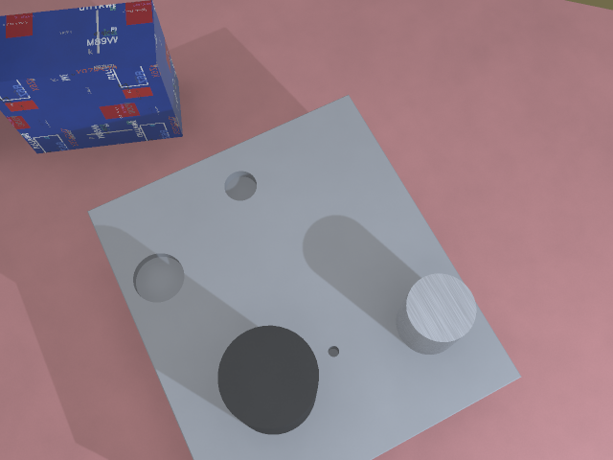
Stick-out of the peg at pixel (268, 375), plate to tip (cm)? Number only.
6.0
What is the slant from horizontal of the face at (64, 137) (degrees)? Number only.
90
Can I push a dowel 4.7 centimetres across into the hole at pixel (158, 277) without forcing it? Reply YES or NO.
NO
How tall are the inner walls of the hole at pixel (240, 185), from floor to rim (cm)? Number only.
0.8
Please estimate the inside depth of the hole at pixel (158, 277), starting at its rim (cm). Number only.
0.7
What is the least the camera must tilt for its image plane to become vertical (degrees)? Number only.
70
